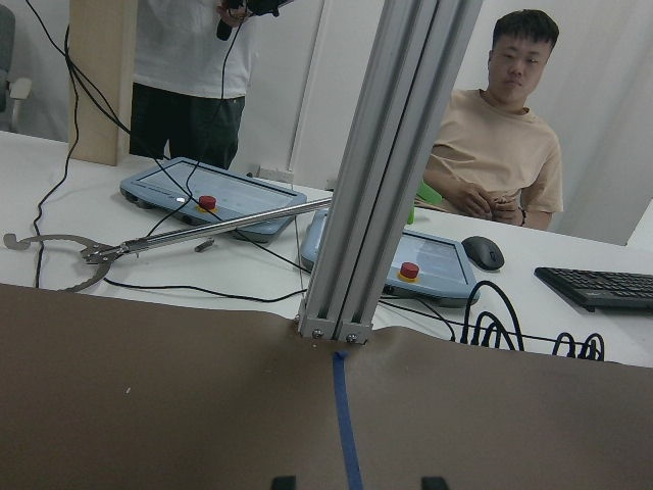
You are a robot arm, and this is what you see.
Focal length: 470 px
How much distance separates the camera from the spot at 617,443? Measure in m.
approx. 0.413 m
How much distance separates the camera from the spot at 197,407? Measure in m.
approx. 0.343 m
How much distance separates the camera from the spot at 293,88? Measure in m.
approx. 2.209 m
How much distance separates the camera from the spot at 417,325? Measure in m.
approx. 0.709 m
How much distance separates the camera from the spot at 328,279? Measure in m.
approx. 0.412 m
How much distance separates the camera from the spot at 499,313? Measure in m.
approx. 0.798 m
